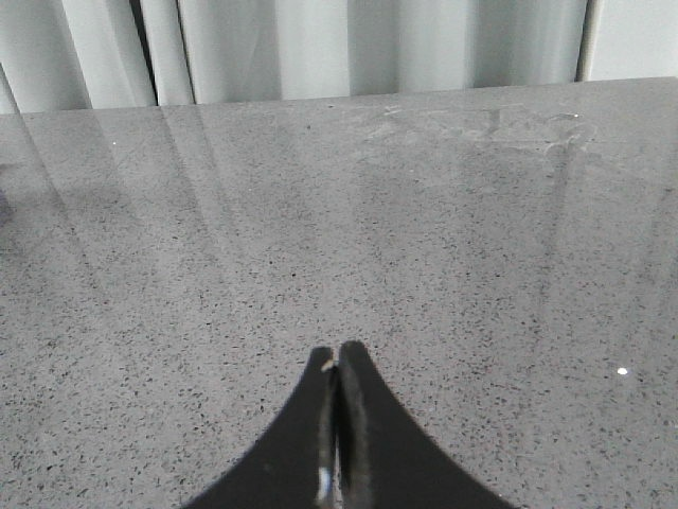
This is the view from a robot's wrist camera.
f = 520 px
**Question:** Which object has the greater depth, pixel x=582, y=257 or pixel x=148, y=218?
**Answer:** Given pixel x=582, y=257 and pixel x=148, y=218, the farther one from the lens is pixel x=148, y=218.

**Question:** Which sits in front relative to the camera, pixel x=124, y=31 or pixel x=327, y=299?
**Answer:** The nearer to the camera, of pixel x=124, y=31 and pixel x=327, y=299, is pixel x=327, y=299.

**Question:** What's the distance from my viewpoint to pixel x=299, y=399? Give it in m. Round it.
**Answer:** From where the picture was taken, pixel x=299, y=399 is about 0.09 m away.

**Question:** dist pixel x=582, y=257 to pixel x=250, y=154? Give it in m. Round it.
**Answer:** The segment joining pixel x=582, y=257 and pixel x=250, y=154 has a length of 0.36 m.

**Question:** Of pixel x=67, y=80 and pixel x=250, y=154, which has the smaller depth?
**Answer:** Comparing how far pixel x=67, y=80 and pixel x=250, y=154 are from the camera, the nearer is pixel x=250, y=154.

**Question:** What distance separates pixel x=124, y=31 from pixel x=299, y=399? Give it in m. Round it.
**Answer:** Pixel x=124, y=31 and pixel x=299, y=399 are 0.74 m apart.

**Question:** Roughly how far is pixel x=148, y=218 from pixel x=67, y=80 in the actual scene? Give it in m. Round it.
**Answer:** The estimated distance from pixel x=67, y=80 to pixel x=148, y=218 is 0.43 m.

